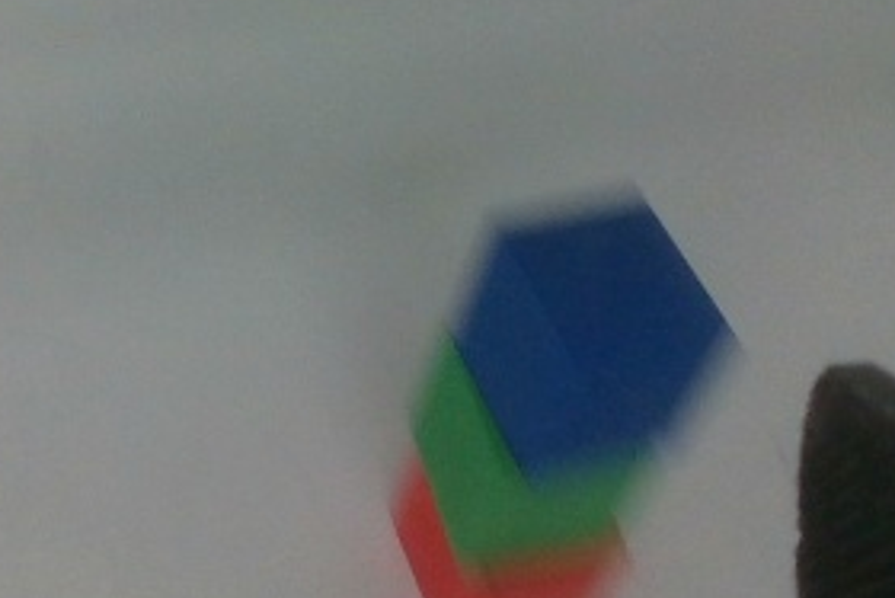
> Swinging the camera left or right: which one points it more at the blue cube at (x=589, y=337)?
right
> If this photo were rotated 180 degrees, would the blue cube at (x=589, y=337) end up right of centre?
no
